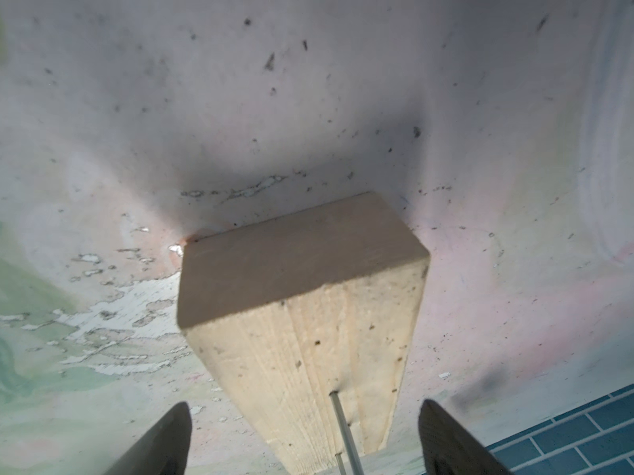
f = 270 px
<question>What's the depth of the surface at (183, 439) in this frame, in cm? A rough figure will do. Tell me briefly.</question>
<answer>Relative to the camera, the surface at (183, 439) sits at a depth of 8 cm.</answer>
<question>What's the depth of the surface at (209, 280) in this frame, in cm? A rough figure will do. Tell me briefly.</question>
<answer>Relative to the camera, the surface at (209, 280) sits at a depth of 9 cm.</answer>
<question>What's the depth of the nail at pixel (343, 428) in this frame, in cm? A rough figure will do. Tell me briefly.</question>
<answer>Relative to the camera, the nail at pixel (343, 428) sits at a depth of 12 cm.</answer>
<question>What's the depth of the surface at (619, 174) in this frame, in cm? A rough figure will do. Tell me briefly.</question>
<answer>Relative to the camera, the surface at (619, 174) sits at a depth of 15 cm.</answer>
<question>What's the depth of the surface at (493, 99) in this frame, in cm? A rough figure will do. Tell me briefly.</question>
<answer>Relative to the camera, the surface at (493, 99) sits at a depth of 11 cm.</answer>
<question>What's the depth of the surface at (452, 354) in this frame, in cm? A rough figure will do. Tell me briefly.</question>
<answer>Relative to the camera, the surface at (452, 354) sits at a depth of 24 cm.</answer>
